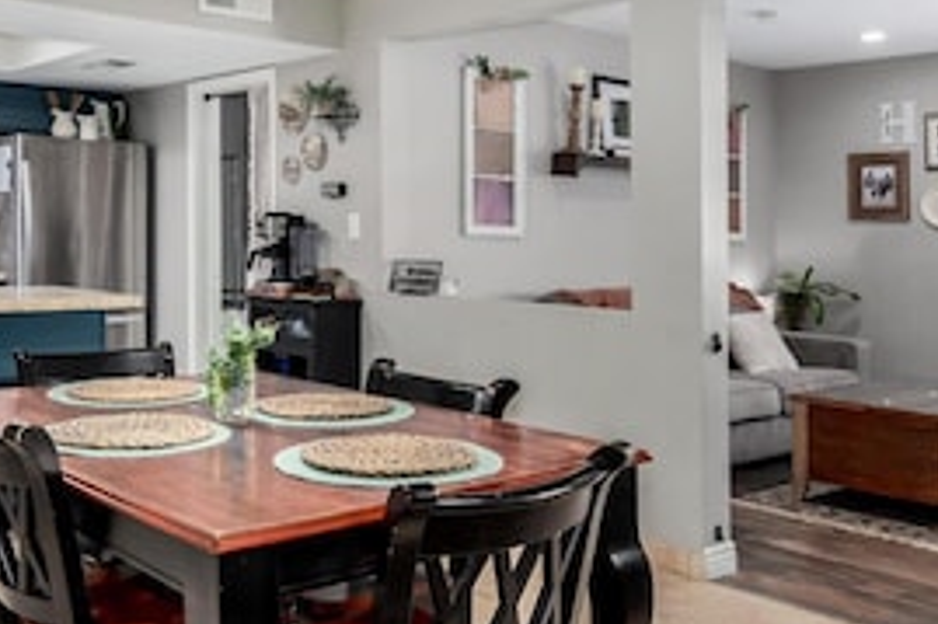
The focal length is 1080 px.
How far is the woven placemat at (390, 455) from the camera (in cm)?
197.0
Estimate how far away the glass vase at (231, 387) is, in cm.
243.8
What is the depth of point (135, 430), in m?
2.16
